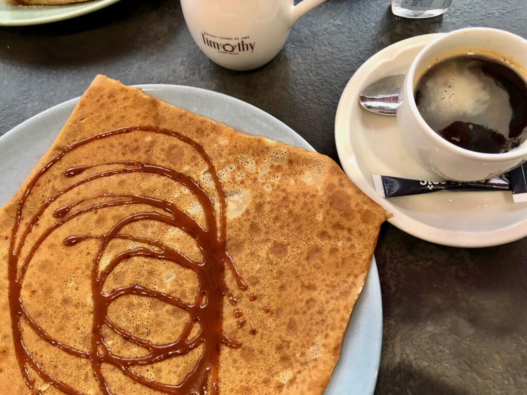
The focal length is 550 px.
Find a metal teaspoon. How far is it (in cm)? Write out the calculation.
Location: (382, 95)
Endpoints: (365, 108), (404, 75)
Span in pixels = sqrt((404 - 365)^2 + (108 - 75)^2) = 51 px
True span: about 3.2 cm
Distance from the camera = focal length * true span / span in pixels = 550 * 3.2 / 51 = 34.5 cm
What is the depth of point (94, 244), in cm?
32.5
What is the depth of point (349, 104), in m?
0.345
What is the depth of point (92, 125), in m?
0.342
